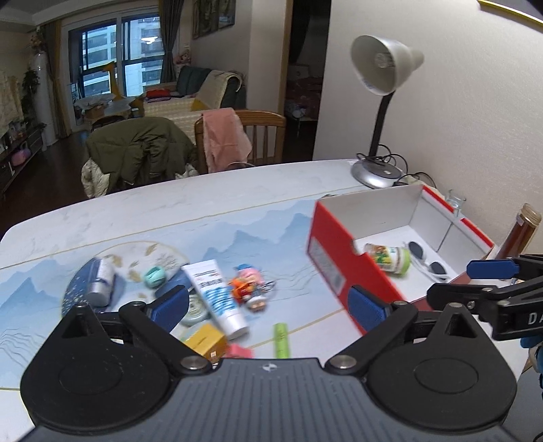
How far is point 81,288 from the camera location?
0.334 meters

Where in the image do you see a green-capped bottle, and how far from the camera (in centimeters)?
[388, 256], 38.3 centimeters

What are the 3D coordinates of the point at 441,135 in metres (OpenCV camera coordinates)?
(0.562, -0.298, 0.652)

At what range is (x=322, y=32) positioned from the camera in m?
3.416

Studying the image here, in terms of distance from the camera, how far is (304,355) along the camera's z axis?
0.294 metres

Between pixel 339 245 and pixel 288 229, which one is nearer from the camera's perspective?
pixel 339 245

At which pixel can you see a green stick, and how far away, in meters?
(281,344), 0.289 meters

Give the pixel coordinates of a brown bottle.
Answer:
(519, 234)

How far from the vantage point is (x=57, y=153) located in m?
2.687

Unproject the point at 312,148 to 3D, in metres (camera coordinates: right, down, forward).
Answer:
(0.530, -0.952, 2.973)

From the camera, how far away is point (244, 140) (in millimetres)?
1185

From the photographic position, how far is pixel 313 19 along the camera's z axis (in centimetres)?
335.4

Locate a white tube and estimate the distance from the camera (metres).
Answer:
(217, 293), 0.318 metres

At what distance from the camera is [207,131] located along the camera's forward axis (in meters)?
1.064

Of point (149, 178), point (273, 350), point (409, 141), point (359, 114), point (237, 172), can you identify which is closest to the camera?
point (273, 350)

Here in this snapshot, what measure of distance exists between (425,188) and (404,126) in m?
0.459

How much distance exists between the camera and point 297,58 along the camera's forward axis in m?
4.045

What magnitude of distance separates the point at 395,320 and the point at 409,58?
0.544m

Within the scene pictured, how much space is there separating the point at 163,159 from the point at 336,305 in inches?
42.42

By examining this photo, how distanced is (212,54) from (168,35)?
1843mm

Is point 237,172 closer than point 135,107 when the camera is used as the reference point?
Yes

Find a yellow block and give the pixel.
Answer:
(205, 342)

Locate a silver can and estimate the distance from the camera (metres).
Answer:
(100,282), 0.310 metres
